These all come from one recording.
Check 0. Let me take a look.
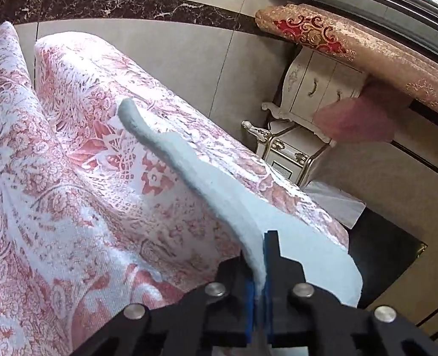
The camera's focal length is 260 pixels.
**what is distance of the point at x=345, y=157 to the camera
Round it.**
Its depth is about 1.7 m.

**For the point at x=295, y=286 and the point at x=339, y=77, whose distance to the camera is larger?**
The point at x=339, y=77, by depth.

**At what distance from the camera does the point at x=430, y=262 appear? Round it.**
I'd say 1.5 m.

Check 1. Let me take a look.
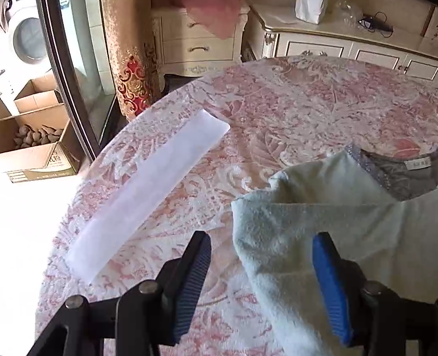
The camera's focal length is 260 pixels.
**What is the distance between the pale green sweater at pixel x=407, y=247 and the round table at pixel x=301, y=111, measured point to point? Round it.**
My estimate is 0.2 m.

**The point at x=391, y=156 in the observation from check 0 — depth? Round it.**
I'd say 1.5 m.

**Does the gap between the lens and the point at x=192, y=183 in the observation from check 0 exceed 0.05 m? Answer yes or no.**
Yes.

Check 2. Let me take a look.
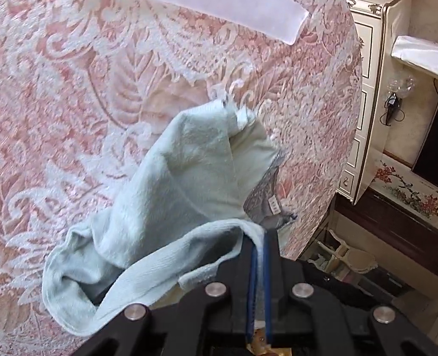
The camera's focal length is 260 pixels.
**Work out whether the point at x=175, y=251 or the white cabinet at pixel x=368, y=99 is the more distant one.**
It's the white cabinet at pixel x=368, y=99.

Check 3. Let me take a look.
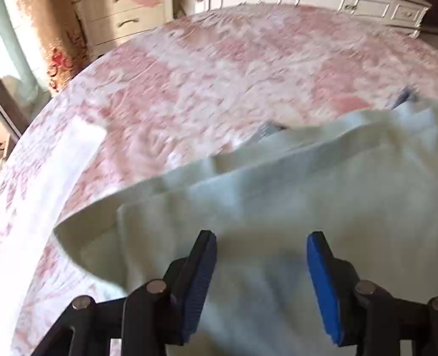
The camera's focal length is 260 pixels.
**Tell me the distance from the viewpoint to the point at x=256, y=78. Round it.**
It's about 0.2 m away.

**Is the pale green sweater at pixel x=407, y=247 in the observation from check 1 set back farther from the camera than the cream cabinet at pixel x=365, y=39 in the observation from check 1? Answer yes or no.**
No.

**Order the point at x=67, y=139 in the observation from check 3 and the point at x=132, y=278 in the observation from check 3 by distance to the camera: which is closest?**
The point at x=132, y=278 in the observation from check 3 sits closer.

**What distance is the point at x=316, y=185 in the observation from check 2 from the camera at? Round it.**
0.5 m or so.

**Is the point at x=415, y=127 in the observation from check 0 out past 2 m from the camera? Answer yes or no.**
No.

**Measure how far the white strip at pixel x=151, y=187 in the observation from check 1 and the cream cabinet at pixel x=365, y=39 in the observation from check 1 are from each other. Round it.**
About 1.5 m, straight-line.

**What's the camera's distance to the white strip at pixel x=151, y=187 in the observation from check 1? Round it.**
Its depth is about 0.2 m.

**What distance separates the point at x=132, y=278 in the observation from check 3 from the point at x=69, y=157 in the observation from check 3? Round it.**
They're about 0.1 m apart.

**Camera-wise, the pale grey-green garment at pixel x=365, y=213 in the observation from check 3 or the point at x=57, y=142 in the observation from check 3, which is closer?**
The pale grey-green garment at pixel x=365, y=213 in the observation from check 3 is nearer.

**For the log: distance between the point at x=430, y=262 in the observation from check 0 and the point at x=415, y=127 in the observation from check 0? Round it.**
~1.1 m

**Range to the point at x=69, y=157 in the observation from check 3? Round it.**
About 0.2 m from the camera.

